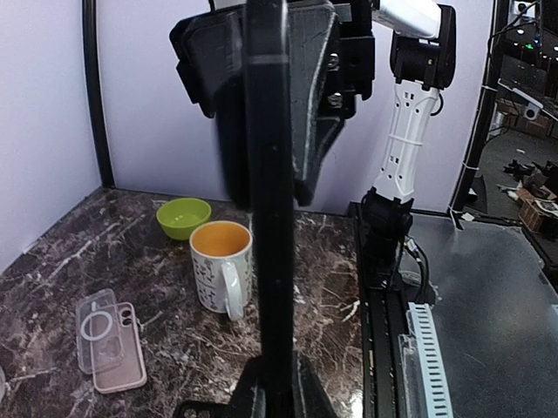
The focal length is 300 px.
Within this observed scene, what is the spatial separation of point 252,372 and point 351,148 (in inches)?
26.56

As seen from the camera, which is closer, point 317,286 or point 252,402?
point 252,402

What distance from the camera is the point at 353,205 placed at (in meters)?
0.751

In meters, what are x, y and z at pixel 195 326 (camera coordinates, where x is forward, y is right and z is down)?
(0.417, -0.114, 0.174)

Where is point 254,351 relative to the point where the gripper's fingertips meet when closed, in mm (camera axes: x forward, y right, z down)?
(294, -27, 143)

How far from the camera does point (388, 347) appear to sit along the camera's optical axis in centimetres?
39.2

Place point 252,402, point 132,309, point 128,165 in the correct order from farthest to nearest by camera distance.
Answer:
point 128,165 > point 132,309 > point 252,402

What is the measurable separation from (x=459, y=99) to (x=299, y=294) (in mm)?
558

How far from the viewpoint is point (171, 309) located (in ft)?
1.439

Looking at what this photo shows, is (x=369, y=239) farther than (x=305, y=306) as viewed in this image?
Yes

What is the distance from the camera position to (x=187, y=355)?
14.60 inches

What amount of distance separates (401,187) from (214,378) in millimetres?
395

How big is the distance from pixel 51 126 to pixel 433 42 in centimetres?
81.2

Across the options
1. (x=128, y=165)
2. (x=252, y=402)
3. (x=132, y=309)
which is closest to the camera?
(x=252, y=402)

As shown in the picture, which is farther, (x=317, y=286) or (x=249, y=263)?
(x=317, y=286)

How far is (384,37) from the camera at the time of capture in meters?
0.539

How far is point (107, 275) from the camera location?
0.487 m

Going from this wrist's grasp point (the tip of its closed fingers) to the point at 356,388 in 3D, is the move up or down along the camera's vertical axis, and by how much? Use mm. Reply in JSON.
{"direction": "down", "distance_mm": 180}

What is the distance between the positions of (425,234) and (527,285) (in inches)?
11.09

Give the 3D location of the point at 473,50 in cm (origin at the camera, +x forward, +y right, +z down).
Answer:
(49.7, 45.3, -35.9)

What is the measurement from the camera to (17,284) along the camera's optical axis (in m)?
0.430

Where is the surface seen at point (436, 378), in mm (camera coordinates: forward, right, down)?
(333, 233, 238)

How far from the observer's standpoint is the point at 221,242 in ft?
1.466

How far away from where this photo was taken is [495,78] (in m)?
0.497

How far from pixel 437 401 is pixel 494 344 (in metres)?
0.167

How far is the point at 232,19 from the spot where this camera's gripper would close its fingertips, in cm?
14.0

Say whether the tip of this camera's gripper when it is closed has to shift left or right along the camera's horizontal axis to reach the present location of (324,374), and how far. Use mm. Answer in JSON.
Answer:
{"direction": "right", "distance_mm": 68}
